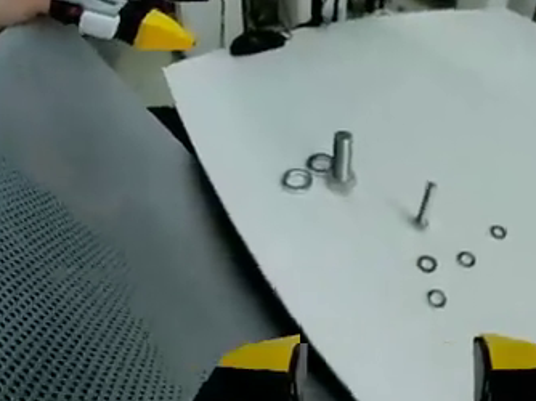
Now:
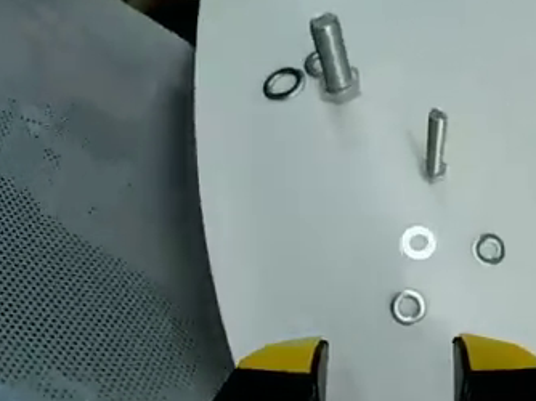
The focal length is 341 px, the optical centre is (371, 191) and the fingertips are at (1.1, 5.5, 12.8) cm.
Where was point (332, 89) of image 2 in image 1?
[341, 180]
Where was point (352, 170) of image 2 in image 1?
[369, 231]
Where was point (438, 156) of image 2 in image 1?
[426, 212]
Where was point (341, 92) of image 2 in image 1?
[346, 182]
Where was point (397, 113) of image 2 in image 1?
[386, 190]
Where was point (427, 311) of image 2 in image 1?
[445, 301]
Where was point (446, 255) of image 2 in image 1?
[443, 268]
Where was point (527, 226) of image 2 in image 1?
[482, 244]
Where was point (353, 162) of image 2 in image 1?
[368, 226]
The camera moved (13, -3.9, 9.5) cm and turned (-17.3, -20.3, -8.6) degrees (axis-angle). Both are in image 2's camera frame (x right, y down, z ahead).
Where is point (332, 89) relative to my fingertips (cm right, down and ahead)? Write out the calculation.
In image 1: (341, 180)
Lens distortion: small
Without the rotation = (341, 180) rotated by (17.3, 20.3, 8.6) degrees = (477, 74)
Parallax in x = 477 − 332 = 145 px
Pixels from centre = 477 − 371 = 106 px
Depth = (focal length × move right − pixels from centre × move ahead) ÷ parallax = (341 × 13 − 106 × 9.5) ÷ 145 = (4433 − 1007) ÷ 145 = 3426 ÷ 145 = 23.6 cm
Right of the camera ≈ -2.8 cm
Down from the camera ≈ -7.4 cm
Offset = (right, down, depth) − fingertips = (-2.8, -7.4, 23.6) − (1.1, 5.5, 12.8) = (-3.9, -12.9, 10.8) cm
Between the fingers? no
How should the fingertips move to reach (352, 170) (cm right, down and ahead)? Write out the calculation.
In image 1: (369, 231)
Lens distortion: small
Without the rotation = (369, 231) rotated by (17.3, 20.3, 8.6) degrees = (498, 135)
Parallax in x = 498 − 352 = 146 px
Pixels from centre = 498 − 371 = 127 px
Depth = (focal length × move right − pixels from centre × move ahead) ÷ parallax = (341 × 13 − 127 × 9.5) ÷ 146 = (4433 − 1206.5) ÷ 146 = 3226.5 ÷ 146 = 22.1 cm
Right of the camera = (x − centre x) × depth ÷ focal length = (352 − 371) × 22.1 ÷ 341 = -1.2 cm
Down from the camera = (y − centre y) × depth ÷ focal length = (170 − 191) × 22.1 ÷ 341 = -1.4 cm
Offset = (right, down, depth) − fingertips = (-1.2, -1.4, 22.1) − (1.1, 5.5, 12.8) = (-2.3, -6.9, 9.3) cm
Between the fingers? no
